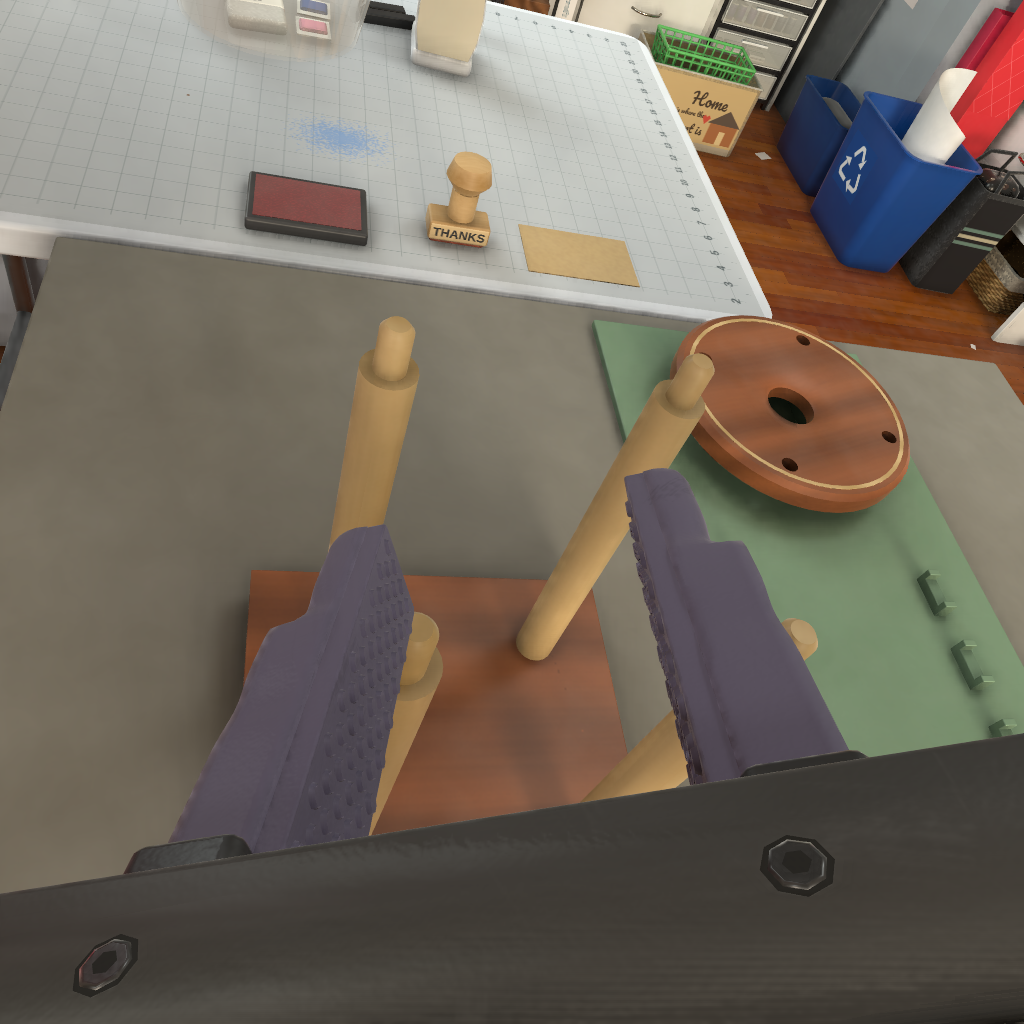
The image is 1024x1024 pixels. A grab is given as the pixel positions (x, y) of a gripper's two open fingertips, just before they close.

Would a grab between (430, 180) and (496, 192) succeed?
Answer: Yes

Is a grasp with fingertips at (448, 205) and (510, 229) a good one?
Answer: No

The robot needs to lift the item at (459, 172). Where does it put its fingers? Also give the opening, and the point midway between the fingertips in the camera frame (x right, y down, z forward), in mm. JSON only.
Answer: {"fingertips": [[425, 189], [504, 198]], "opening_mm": 71, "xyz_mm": [-40, -273, 706]}

